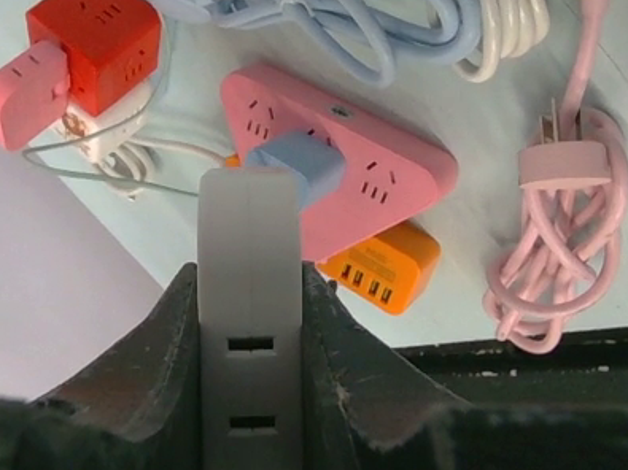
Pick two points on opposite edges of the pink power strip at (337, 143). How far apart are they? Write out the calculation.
Actual span ≈ 10.5 cm
Opposite edges: (296, 78), (389, 225)
Span in pixels = √((389 - 296)² + (225 - 78)²) = 174 px
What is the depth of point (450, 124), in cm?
37.0
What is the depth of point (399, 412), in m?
0.07
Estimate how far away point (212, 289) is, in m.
0.11
